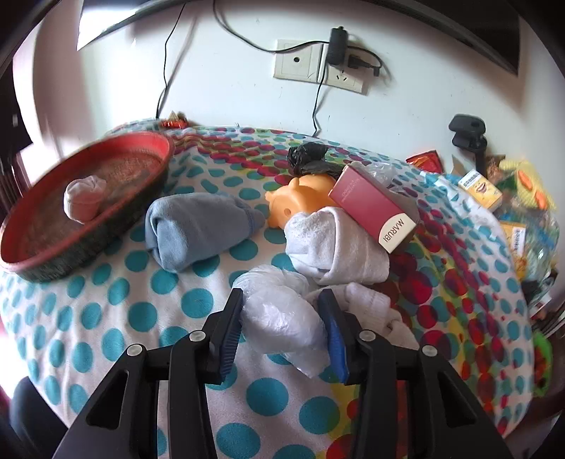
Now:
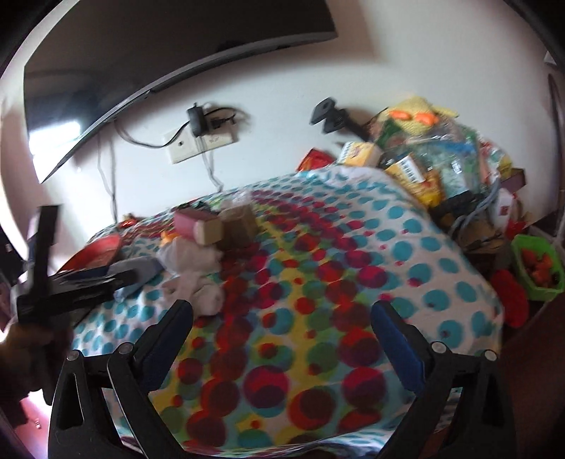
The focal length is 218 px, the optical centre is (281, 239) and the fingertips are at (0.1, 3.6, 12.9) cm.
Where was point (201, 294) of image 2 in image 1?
[400, 339]
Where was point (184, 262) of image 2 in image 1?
[349, 264]
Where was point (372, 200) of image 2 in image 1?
[494, 256]
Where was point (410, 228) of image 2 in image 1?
[519, 309]
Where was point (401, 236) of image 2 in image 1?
[515, 315]
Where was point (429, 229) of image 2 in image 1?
[526, 316]
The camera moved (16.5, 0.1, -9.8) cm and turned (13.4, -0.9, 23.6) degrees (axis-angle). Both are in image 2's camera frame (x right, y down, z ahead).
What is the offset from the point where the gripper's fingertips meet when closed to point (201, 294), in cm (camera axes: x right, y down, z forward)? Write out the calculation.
In image 1: (400, 339)
Lens distortion: too large to triangulate
Depth by eye ≈ 18.6 cm
Right of the camera ≈ -7.4 cm
Down from the camera ≈ 5.0 cm
Offset = (right, down, depth) - fingertips = (-7.4, 5.0, 18.6) - (0.1, 3.6, 12.9) = (-7.5, 1.4, 5.7) cm
Between the fingers? no
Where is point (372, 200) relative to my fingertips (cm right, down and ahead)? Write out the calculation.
In image 1: (494, 256)
Lens distortion: too large to triangulate
Depth by eye ≈ 29.3 cm
Right of the camera ≈ 13.2 cm
Down from the camera ≈ -5.8 cm
Offset = (right, down, depth) - fingertips = (13.2, -5.8, 29.3) - (0.1, 3.6, 12.9) = (13.1, -9.4, 16.4) cm
Between the fingers? no
